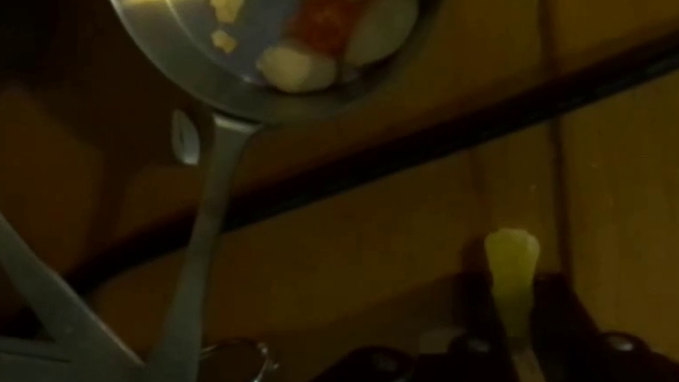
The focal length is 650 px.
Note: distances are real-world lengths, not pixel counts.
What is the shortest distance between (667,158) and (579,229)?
2.6 centimetres

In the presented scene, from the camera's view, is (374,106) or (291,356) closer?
(374,106)

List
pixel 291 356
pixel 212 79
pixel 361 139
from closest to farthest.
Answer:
pixel 212 79
pixel 361 139
pixel 291 356

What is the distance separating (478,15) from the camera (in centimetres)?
14.1

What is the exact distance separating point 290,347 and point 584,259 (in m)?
0.08

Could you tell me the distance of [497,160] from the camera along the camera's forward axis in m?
0.15

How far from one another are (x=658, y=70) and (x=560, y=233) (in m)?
0.05

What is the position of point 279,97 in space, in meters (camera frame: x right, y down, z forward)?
(-0.012, -0.019, 0.140)

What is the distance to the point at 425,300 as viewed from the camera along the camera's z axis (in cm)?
16.5

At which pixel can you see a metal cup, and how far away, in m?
(129,20), 0.117 m

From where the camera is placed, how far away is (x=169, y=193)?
6.27 inches

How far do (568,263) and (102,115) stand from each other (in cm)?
11.6

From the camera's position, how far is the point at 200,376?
15.7 cm

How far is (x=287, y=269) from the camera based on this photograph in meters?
0.17

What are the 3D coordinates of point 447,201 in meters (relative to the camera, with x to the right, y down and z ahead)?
(0.026, 0.003, 0.156)

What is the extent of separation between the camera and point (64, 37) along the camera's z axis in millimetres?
149

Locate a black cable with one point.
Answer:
(391, 162)

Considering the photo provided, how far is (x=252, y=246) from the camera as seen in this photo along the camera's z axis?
0.16 m

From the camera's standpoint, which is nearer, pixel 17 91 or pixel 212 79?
pixel 212 79
